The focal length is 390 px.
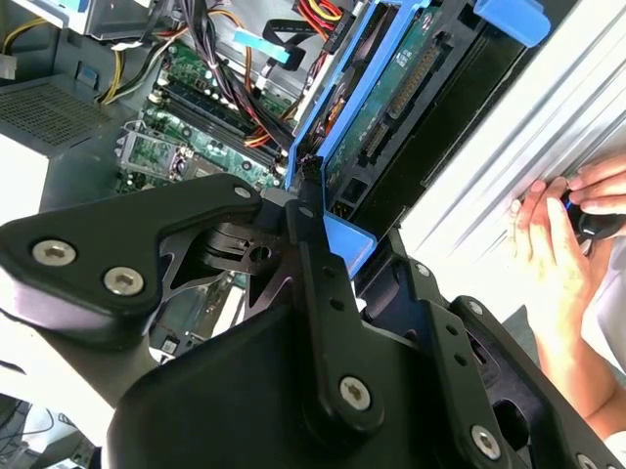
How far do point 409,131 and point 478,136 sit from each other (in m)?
0.338

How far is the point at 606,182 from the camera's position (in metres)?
0.382

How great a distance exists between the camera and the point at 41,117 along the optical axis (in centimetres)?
34.0

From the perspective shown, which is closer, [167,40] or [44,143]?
[44,143]

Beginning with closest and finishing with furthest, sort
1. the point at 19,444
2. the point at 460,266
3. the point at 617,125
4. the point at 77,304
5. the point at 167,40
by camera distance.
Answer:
the point at 77,304 → the point at 167,40 → the point at 617,125 → the point at 460,266 → the point at 19,444

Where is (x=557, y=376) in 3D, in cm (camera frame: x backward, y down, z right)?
(-51.8, 19.5, 33.2)

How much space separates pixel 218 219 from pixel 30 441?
9.007 ft

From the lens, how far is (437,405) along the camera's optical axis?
7.3 cm

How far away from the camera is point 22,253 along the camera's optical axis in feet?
0.201

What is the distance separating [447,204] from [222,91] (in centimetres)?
28.3

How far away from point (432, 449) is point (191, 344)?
0.396 metres

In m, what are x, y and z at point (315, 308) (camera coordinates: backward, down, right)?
(-0.078, 0.015, 0.001)

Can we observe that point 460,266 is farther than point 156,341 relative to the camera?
Yes

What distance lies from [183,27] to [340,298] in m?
0.362

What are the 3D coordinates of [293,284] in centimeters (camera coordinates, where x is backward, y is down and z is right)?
(-8.9, 1.2, -0.4)

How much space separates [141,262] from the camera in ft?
0.233

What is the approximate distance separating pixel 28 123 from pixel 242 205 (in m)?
0.326

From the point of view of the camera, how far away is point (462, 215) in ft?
1.532

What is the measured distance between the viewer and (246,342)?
71mm

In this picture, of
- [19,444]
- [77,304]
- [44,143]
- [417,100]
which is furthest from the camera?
[19,444]

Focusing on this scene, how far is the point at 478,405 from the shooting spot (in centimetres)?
7.4

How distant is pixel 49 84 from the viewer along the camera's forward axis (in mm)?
387

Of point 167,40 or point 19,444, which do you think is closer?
point 167,40
